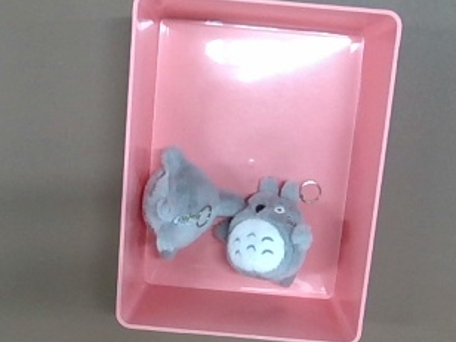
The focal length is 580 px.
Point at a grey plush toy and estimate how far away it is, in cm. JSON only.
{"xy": [184, 203], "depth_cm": 56.5}
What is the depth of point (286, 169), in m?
0.634
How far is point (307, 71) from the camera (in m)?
0.615
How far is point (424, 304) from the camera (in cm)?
65.9
